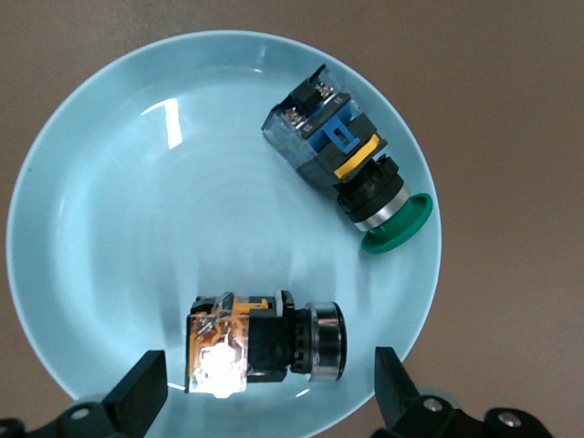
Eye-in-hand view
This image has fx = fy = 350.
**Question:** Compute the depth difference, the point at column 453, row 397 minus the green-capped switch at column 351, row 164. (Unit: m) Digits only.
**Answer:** 0.053

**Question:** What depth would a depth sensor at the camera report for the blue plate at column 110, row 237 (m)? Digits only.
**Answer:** 0.158

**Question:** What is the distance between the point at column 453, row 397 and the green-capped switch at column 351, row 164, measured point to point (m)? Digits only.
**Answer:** 0.146

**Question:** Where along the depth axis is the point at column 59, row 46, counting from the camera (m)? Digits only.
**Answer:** 0.153

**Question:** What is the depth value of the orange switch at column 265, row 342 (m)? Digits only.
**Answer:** 0.148

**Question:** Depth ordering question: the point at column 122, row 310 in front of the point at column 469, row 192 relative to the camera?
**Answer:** Yes

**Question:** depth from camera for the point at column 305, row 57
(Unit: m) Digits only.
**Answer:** 0.155

